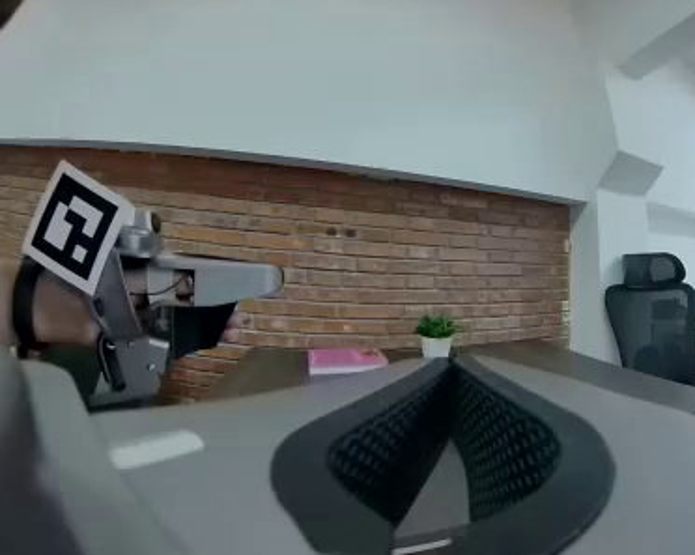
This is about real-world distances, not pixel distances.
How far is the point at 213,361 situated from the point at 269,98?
0.949 metres

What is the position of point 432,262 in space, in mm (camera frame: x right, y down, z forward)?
(326, -53, 1075)

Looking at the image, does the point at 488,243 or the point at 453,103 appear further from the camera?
the point at 488,243

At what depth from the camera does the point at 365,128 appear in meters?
0.913

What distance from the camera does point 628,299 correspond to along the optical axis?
2.626 feet

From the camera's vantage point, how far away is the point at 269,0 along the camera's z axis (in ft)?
2.896

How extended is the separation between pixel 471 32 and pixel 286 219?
115.9 cm

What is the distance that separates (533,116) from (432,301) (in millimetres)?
937

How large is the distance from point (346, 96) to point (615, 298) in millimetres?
1362

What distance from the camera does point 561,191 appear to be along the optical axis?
926mm

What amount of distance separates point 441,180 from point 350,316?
0.611m

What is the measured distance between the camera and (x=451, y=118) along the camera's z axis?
909mm

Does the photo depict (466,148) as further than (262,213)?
No

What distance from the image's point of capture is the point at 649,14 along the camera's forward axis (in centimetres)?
39.9

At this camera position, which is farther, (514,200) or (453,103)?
(514,200)

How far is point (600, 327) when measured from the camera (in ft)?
2.955

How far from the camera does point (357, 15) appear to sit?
0.886 m

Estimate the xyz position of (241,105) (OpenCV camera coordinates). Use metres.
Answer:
(-0.407, -0.567, 0.909)

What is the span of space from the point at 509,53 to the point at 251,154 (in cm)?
121.1

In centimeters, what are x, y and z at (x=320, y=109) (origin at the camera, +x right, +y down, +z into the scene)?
(-12.7, -57.3, 90.9)

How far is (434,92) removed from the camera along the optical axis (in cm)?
90.2
